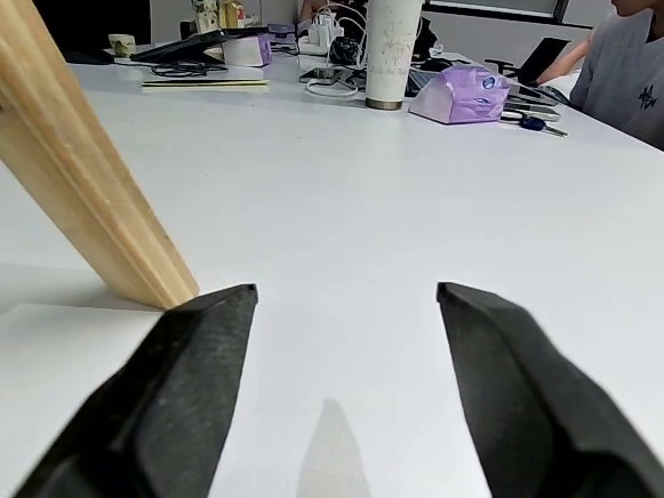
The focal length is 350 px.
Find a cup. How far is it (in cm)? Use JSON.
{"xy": [391, 40], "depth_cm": 49.9}
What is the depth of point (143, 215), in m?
0.146
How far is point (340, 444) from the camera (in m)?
0.129
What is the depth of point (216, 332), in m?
0.078
